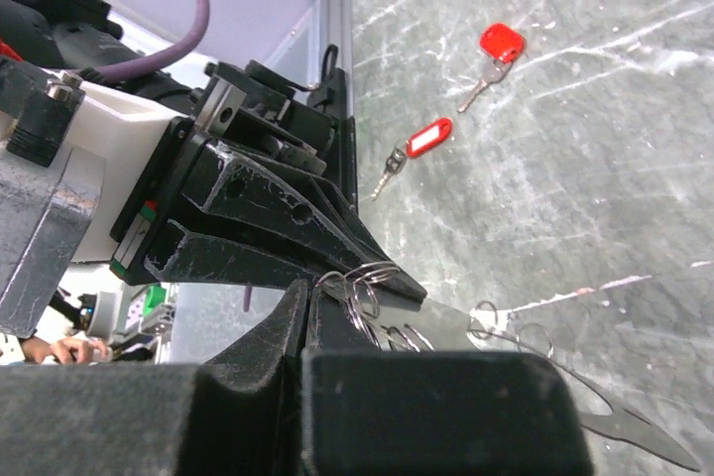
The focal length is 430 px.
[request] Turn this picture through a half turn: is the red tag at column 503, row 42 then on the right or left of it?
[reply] left
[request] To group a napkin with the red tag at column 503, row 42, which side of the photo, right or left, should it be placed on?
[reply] right
